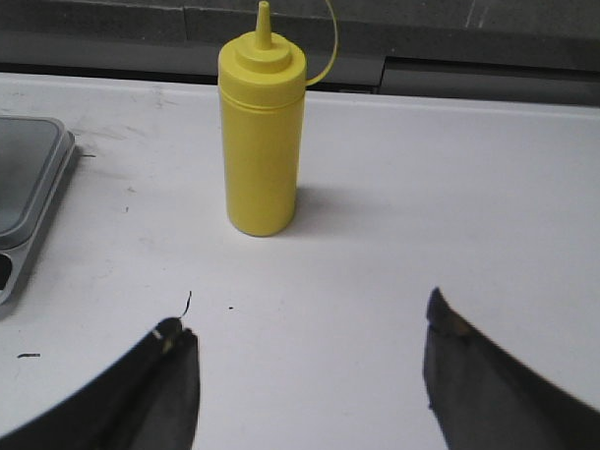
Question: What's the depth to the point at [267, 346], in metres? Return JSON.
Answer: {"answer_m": 0.37}

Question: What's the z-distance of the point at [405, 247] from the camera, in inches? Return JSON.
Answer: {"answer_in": 18}

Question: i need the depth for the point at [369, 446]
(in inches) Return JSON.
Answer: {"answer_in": 13}

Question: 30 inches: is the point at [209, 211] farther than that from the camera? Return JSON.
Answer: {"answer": false}

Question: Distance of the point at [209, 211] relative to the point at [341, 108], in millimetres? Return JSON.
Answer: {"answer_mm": 217}

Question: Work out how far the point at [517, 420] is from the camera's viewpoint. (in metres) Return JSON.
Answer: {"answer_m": 0.07}

